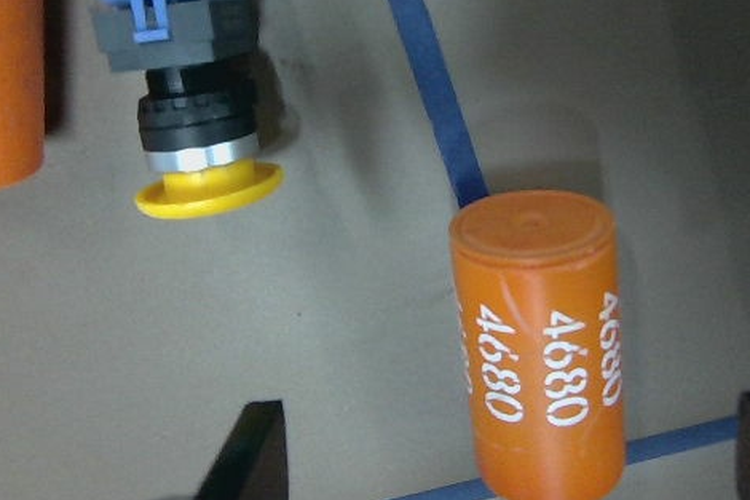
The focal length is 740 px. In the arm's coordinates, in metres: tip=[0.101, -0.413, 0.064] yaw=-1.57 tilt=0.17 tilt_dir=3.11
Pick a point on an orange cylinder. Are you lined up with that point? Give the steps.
Orange cylinder: at (533, 256)
Where the gripper would land: (497, 335)
Gap right in the picture ~ 0.009 m
Gap up in the picture ~ 0.020 m
Picture right, in the arm's axes = (cos(yaw), sin(yaw)) = (cos(-1.57), sin(-1.57)) = (0.001, -1.000)
Picture up, in the arm's axes = (-sin(yaw), cos(yaw)) = (1.000, 0.001)
Move = gap right * picture right + gap up * picture up = 0.009 * (0.001, -1.000) + 0.020 * (1.000, 0.001) = (0.020, -0.009) m
Goal = tip + move = (0.101, -0.413) + (0.020, -0.009) = (0.121, -0.422) m
Length of the move = sqrt(0.020**2 + (-0.009)**2) = 0.022 m
Lined up (within 0.02 m)? 0.022 >= 0.02, so no
